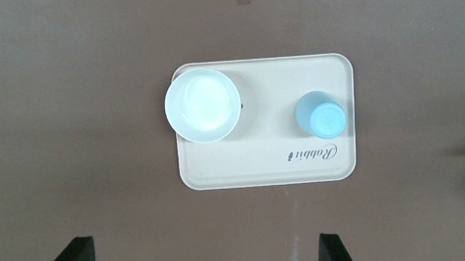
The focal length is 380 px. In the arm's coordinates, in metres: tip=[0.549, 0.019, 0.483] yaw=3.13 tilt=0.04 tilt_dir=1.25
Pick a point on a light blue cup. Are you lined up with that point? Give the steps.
Light blue cup: at (319, 114)
Going straight down, the gripper lands at: (230, 101)
Offset right in the image ≈ 0.133 m
Offset up in the image ≈ -0.014 m
Image right, in the arm's axes = (cos(yaw), sin(yaw)) = (cos(3.13), sin(3.13)) = (-1.000, 0.012)
Image up, in the arm's axes = (-sin(yaw), cos(yaw)) = (-0.012, -1.000)
Move = offset right * image right + offset up * image up = 0.133 * (-1.000, 0.012) + (-0.014) * (-0.012, -1.000) = (-0.133, 0.016) m
Goal = tip + move = (0.549, 0.019) + (-0.133, 0.016) = (0.416, 0.035) m
Distance to move = sqrt((-0.133)^2 + 0.016^2) = 0.134 m
Lined up (within 0.02 m)? 0.134 >= 0.02, so no
